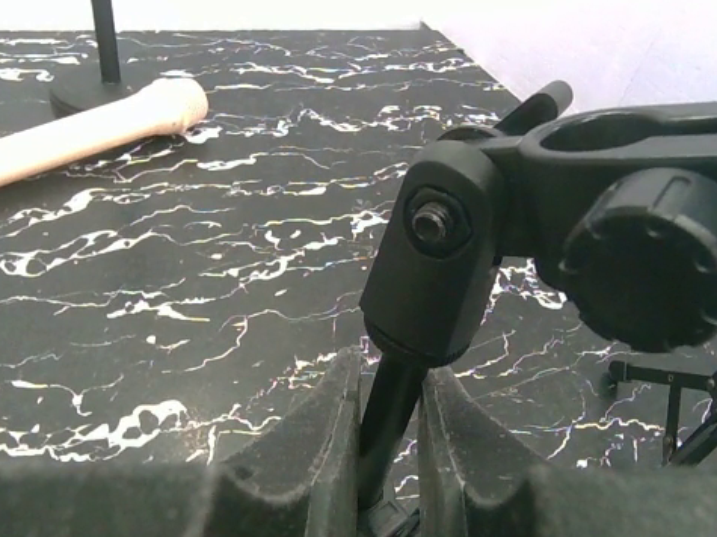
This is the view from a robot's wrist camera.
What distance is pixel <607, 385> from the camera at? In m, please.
It's 0.419 m away.

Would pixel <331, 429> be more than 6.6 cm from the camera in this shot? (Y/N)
Y.

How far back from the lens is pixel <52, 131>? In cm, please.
Roughly 48.9 cm from the viewpoint.

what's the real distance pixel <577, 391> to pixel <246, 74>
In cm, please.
Close to 49.7 cm.

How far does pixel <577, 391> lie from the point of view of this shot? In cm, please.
Depth: 41.0 cm.

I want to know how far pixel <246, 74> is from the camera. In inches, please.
Roughly 26.9 in from the viewpoint.

